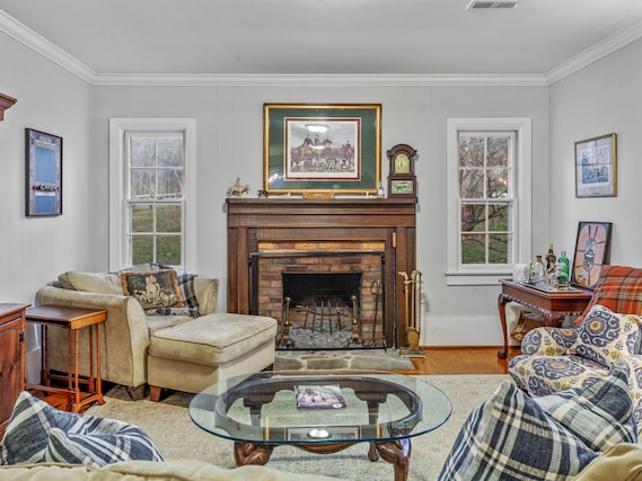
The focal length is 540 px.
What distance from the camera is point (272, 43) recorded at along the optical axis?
4.16 meters

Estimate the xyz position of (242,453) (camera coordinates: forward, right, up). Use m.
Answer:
(2.32, -0.34, -0.92)

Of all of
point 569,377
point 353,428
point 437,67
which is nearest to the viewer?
point 353,428

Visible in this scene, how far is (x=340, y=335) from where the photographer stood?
512 cm

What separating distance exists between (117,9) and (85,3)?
0.63 feet

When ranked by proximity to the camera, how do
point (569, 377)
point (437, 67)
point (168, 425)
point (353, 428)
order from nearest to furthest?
point (353, 428), point (569, 377), point (168, 425), point (437, 67)

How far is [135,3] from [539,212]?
392 cm

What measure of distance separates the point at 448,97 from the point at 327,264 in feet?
6.48

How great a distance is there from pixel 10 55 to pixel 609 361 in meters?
4.29

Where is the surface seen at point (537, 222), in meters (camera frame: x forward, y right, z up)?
(5.16, 2.11, 0.18)

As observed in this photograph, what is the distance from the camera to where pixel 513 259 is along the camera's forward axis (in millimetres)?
5205

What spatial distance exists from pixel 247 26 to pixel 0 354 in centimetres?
260

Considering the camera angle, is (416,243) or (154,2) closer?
(154,2)

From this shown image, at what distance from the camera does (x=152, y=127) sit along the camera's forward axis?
5.10 metres

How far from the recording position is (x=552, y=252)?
451 cm

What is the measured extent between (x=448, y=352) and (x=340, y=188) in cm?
186

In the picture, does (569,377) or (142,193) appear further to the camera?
(142,193)

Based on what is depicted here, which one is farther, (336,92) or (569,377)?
(336,92)

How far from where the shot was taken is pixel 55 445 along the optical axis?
885 millimetres

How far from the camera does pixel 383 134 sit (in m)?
5.12

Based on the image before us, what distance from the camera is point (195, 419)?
7.68 feet

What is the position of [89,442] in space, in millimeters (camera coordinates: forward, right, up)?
(966, -412, -360)

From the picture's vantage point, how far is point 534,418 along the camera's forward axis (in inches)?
36.5
